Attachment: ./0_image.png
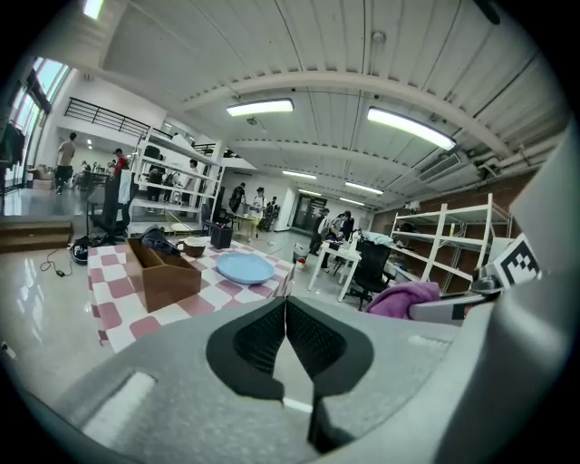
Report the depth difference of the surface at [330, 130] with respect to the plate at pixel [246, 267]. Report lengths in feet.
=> 5.6 ft
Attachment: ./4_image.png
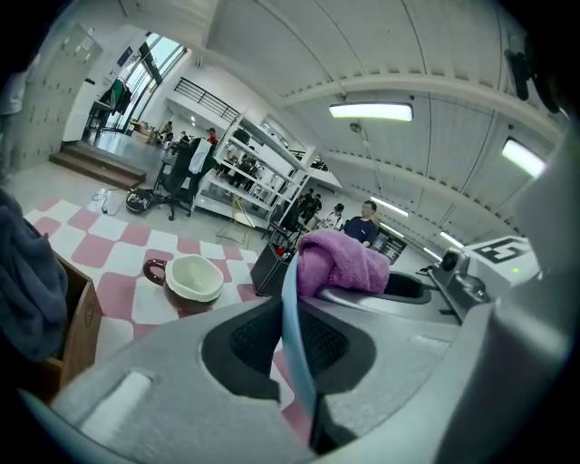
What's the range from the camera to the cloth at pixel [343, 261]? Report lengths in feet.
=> 0.3 ft
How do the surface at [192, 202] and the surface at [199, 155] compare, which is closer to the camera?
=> the surface at [199, 155]
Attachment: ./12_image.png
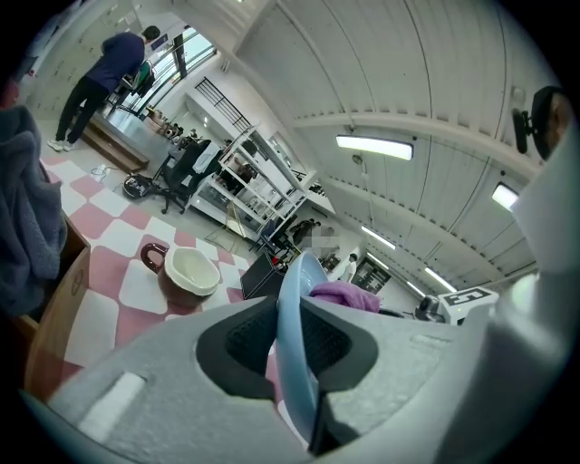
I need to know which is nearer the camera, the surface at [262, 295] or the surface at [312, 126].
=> the surface at [262, 295]
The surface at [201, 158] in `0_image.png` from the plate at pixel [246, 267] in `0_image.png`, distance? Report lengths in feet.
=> 10.8 ft
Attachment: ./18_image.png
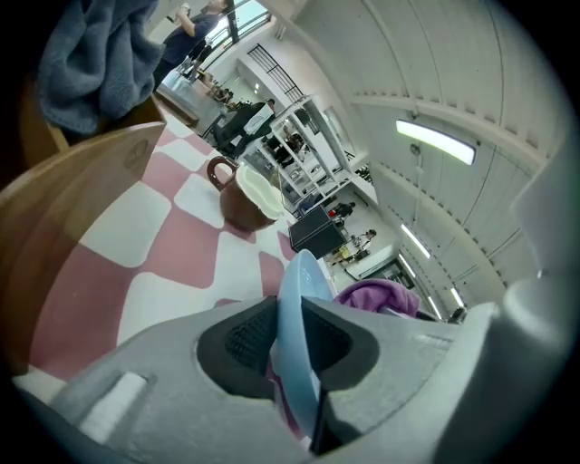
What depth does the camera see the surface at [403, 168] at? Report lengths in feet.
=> 7.5 ft
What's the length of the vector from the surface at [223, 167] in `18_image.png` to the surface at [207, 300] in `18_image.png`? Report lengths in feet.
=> 0.9 ft
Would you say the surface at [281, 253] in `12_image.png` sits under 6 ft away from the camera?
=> no
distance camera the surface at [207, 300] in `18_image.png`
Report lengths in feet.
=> 0.3 ft
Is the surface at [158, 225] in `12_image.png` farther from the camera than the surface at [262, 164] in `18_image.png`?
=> no
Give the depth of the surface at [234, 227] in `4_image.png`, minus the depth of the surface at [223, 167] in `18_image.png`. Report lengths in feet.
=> 7.4 ft
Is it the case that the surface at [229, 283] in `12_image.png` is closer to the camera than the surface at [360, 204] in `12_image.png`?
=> yes
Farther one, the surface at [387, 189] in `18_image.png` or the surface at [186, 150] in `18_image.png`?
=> the surface at [387, 189] in `18_image.png`
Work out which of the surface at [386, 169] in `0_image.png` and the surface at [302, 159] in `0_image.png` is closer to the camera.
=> the surface at [386, 169] in `0_image.png`
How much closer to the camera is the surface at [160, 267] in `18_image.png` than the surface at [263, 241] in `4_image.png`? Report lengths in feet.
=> 8.9 ft
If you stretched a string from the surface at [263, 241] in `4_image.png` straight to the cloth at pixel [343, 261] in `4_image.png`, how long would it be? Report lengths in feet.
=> 9.1 ft
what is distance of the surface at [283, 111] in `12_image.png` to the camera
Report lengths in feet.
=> 7.9 ft
